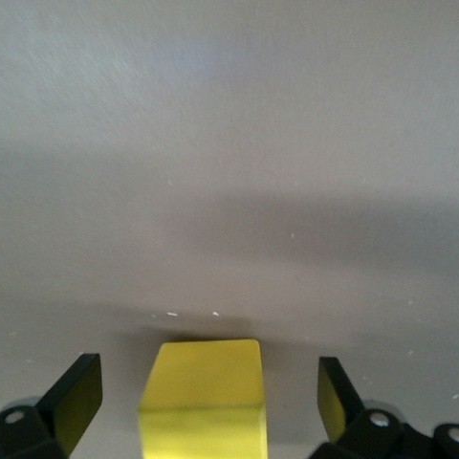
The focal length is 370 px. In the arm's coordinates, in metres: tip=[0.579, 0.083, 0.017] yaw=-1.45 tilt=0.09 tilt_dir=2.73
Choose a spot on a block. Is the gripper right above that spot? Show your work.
Block: at (205, 401)
Where the gripper would land: (213, 365)
Gap right in the picture ≈ 0.000 m
Gap up in the picture ≈ -0.002 m
Picture right, in the arm's axes = (cos(yaw), sin(yaw)) = (cos(-1.45), sin(-1.45)) = (0.121, -0.993)
Picture up, in the arm's axes = (-sin(yaw), cos(yaw)) = (0.993, 0.121)
Move = gap right · picture right + gap up · picture up = 0.000 · (0.121, -0.993) + (-0.002) · (0.993, 0.121) = (-0.002, 0.000) m
New position = tip + move = (0.579, 0.083) + (-0.002, 0.000) = (0.577, 0.083) m
Length of the move = √((-0.002)² + 0.000²) = 0.002 m
Lined up (within 0.02 m)? 0.002 < 0.02, so yes
